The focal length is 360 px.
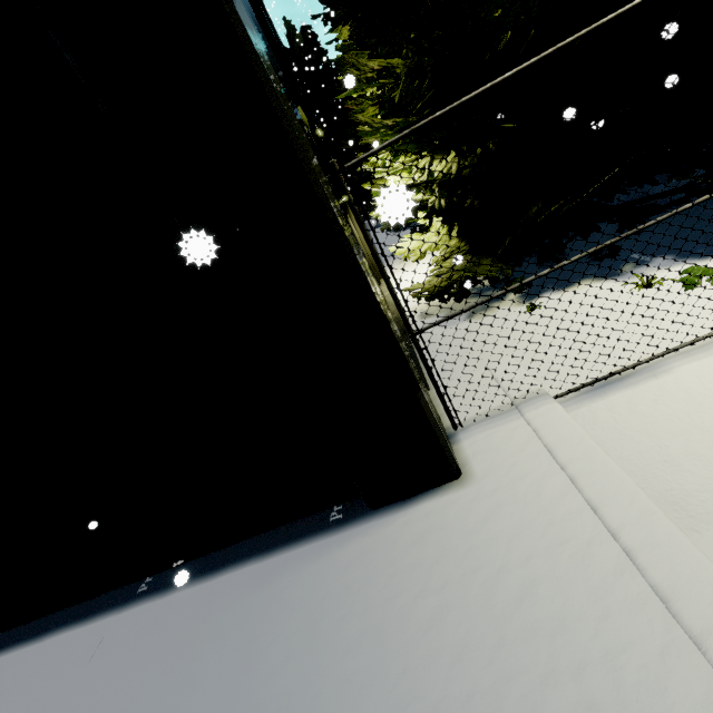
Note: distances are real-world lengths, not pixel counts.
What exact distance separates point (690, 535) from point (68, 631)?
6.21m

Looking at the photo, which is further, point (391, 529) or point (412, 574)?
point (391, 529)

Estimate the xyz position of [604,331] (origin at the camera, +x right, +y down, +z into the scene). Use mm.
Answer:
(3102, -314, 4461)

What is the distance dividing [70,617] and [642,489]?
6.25 meters

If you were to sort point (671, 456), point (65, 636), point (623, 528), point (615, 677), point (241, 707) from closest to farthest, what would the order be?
point (615, 677)
point (623, 528)
point (241, 707)
point (671, 456)
point (65, 636)

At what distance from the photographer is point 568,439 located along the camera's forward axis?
10.4 feet

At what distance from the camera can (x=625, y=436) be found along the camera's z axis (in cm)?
314

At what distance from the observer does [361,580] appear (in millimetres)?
2998

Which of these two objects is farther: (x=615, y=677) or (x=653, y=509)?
(x=653, y=509)

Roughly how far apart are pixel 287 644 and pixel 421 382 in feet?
8.12

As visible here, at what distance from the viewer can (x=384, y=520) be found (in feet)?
11.2

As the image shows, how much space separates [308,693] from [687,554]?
2.61m

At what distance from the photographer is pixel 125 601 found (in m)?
4.16

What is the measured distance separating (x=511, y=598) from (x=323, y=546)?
1762 mm

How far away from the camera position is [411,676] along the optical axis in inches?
90.0

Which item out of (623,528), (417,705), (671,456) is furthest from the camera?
(671,456)

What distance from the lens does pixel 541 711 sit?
1.90 metres

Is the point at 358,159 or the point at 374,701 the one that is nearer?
the point at 374,701

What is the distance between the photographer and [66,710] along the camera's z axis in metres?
3.28

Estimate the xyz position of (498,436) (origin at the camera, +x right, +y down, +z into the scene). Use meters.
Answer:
(1.45, 0.81, 3.63)

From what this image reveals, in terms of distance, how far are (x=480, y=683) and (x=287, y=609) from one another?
167 cm

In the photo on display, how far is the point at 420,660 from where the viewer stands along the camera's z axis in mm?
2336

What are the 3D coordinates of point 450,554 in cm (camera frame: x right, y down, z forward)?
(75, 157, 284)
